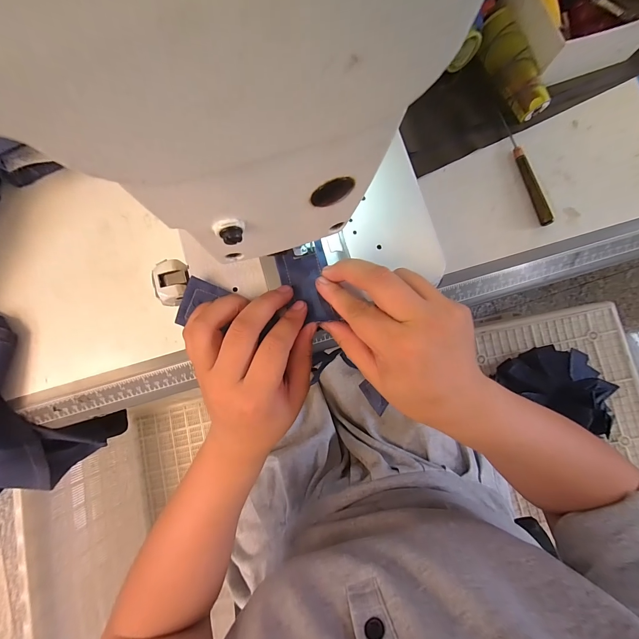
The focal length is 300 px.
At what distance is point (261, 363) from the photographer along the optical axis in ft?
0.609

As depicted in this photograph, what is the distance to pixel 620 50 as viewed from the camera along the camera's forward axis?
34.1 cm

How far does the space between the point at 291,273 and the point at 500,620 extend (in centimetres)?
25.0

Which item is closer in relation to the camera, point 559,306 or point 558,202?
point 558,202

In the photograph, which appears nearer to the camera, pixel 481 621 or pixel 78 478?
pixel 481 621

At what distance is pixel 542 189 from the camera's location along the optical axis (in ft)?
1.127

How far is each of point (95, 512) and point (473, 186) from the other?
116.3 cm

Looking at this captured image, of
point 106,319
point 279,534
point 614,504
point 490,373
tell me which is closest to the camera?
point 614,504

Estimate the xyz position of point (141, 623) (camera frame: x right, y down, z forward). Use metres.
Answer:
(-0.139, 0.236, 0.233)

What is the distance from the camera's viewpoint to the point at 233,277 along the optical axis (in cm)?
22.4

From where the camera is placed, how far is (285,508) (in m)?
0.413

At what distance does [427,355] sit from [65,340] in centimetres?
36.7

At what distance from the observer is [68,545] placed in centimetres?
73.4

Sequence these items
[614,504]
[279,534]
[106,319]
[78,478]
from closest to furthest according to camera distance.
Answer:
[614,504]
[106,319]
[279,534]
[78,478]

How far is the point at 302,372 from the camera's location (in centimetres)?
21.7

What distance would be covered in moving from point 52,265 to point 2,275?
0.199 feet

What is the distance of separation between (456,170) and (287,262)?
0.852 ft

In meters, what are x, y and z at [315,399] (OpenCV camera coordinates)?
(-0.006, 0.131, 0.497)

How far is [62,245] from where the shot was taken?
0.329 m

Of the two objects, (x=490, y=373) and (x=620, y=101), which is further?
(x=490, y=373)

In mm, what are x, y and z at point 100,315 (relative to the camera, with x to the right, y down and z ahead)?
(-241, -4, 334)

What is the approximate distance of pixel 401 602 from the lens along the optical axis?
0.670ft

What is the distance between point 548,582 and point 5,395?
496mm
